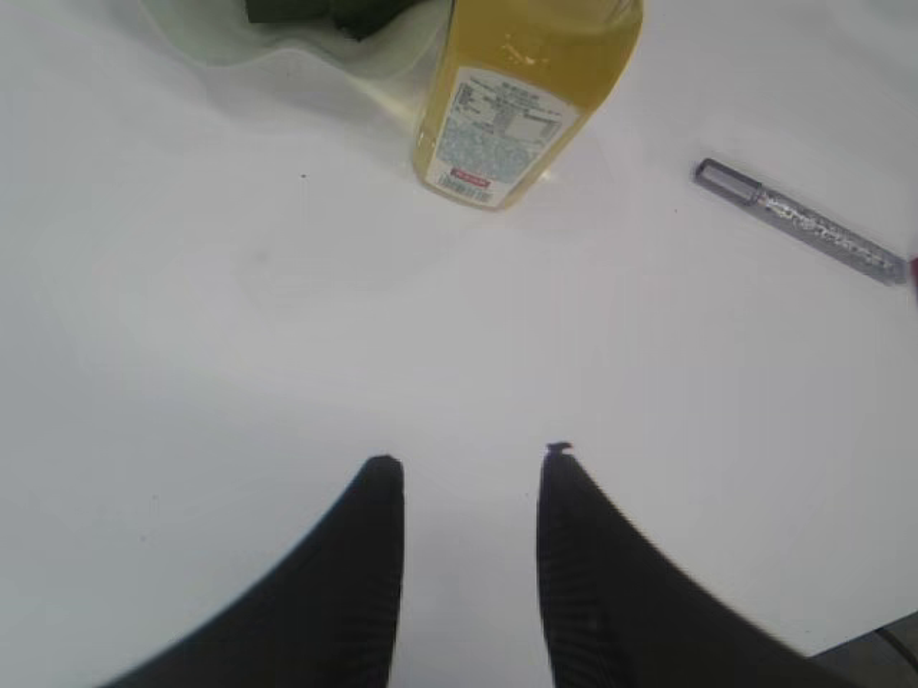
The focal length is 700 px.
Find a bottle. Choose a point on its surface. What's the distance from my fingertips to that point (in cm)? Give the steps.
Where the fingertips would meet: at (472, 506), depth ≈ 12.0 cm
Bottle: at (531, 68), depth ≈ 22.1 cm
Ahead = object depth - fingertip depth = 22.1 - 12.0 = 10.1 cm
Right of the fingertips ≈ 2.0 cm
Down from the fingertips ≈ -11.1 cm
Total distance = √(ahead² + right² + down²) = √(10.1² + 2.0² + (-11.1)²) = 15.1 cm
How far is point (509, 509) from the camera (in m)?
0.33
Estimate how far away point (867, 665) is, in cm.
36.1
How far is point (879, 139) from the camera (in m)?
0.40
